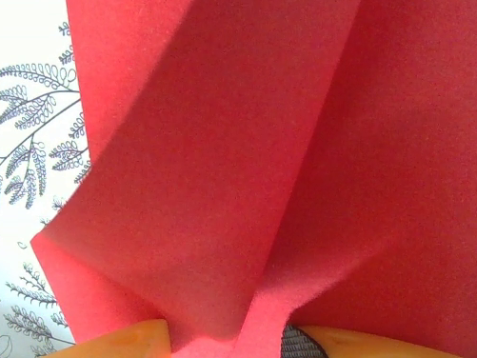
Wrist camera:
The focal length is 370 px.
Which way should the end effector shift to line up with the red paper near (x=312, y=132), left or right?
right
